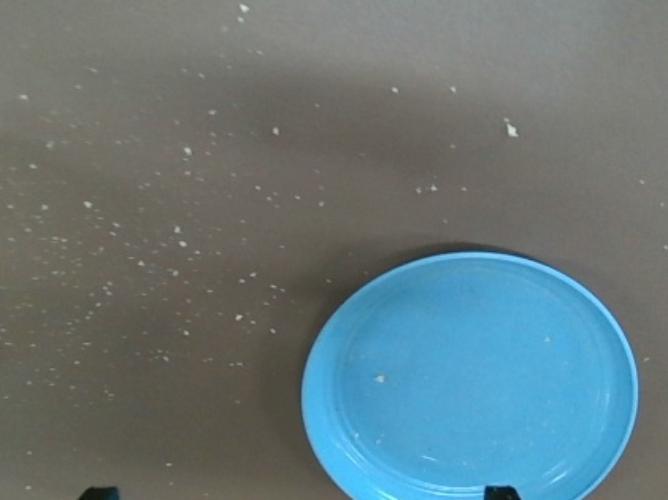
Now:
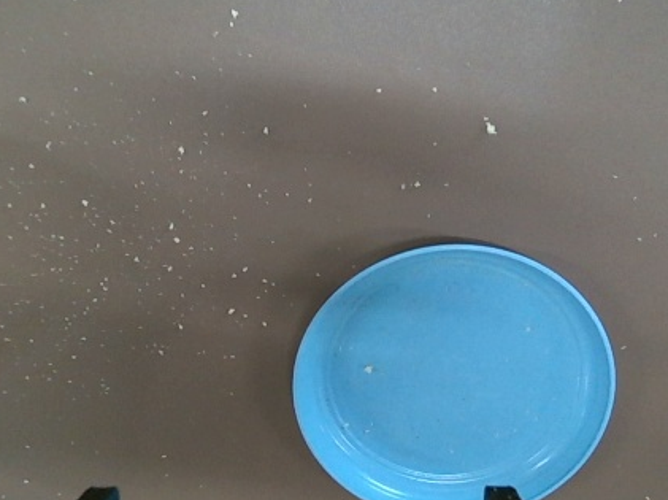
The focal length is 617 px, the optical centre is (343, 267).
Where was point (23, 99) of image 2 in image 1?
[23, 97]
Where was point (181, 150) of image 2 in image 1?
[188, 150]
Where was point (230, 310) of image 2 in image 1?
[238, 316]
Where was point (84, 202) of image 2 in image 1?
[87, 204]
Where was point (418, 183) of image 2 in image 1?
[434, 187]
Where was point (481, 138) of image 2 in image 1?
[501, 141]
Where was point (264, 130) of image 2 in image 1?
[274, 131]
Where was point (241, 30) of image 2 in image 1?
[251, 26]
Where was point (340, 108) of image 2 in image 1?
[353, 108]
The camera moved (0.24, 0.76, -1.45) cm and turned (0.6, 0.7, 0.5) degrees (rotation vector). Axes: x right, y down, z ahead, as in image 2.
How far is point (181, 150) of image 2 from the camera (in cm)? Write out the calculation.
Same point in image 1: (188, 150)
Lens distortion: small
With the camera's turn undone = (188, 150) rotated by (-0.6, -0.7, -0.5) degrees = (179, 158)
Shift in y = 158 - 150 = 8 px, too small to triangulate
Depth by eye: about 36.0 cm
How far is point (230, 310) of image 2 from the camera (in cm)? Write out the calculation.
Same point in image 1: (238, 316)
Lens distortion: small
With the camera's turn undone = (238, 316) rotated by (-0.6, -0.7, -0.5) degrees = (231, 324)
Shift in y = 324 - 310 = 14 px
Pixels from centre = 324 - 267 = 57 px
Depth = (focal length * move down - pixels from centre * move ahead) / shift = (617 * 0.76 - 57 * (-1.45)) / 14 = (468.92 - (-82.65)) / 14 = 551.57 / 14 = 39.4 cm
